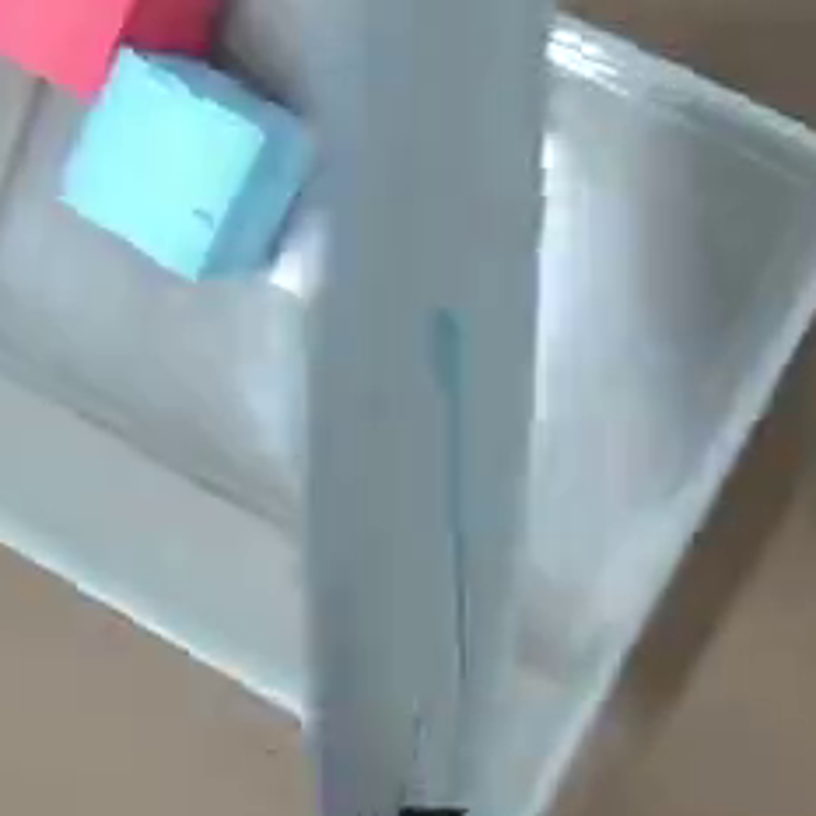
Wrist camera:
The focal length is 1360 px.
Q1. Compared with panning left, does panning the camera right carry less or more chance of the blue block located at (183, 166) blocking the middle of the view?
A1. Less

Q2. Rotate the picture 90 degrees clockwise: which edge, bottom or top, is the blue block located at (183, 166) now closer to?
A2. Top

